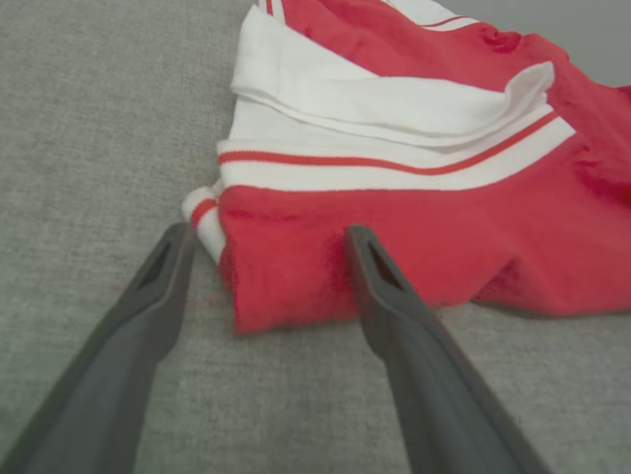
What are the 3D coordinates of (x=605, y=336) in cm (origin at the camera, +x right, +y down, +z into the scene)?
(10.2, 3.5, 15.0)

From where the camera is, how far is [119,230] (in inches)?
4.19

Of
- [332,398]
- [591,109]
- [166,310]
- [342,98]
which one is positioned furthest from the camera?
[591,109]

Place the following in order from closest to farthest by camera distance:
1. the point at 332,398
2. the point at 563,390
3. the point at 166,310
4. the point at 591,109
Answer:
1. the point at 166,310
2. the point at 332,398
3. the point at 563,390
4. the point at 591,109

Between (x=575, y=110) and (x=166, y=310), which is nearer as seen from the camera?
(x=166, y=310)

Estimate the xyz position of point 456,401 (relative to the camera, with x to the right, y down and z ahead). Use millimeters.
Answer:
(22, 25, 66)

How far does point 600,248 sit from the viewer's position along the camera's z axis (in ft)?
0.51

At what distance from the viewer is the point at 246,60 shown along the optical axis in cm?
14.5

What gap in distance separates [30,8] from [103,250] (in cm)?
13.0

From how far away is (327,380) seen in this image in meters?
0.10

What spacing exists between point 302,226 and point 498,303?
0.07 m

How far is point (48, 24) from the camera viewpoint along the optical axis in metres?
0.15

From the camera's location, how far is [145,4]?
18.2 centimetres

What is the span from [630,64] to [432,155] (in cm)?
78.5

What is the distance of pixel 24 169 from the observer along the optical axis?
10.7 cm

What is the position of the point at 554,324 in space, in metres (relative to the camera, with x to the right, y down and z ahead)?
(0.081, 0.030, 0.145)

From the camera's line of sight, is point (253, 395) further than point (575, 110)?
No

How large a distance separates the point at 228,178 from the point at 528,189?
0.12m

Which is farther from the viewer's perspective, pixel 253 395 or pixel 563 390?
pixel 563 390

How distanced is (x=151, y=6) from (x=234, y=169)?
12.8 cm

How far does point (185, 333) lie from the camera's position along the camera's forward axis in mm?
98

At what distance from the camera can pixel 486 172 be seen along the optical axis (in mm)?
162

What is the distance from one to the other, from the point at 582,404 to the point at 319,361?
84mm
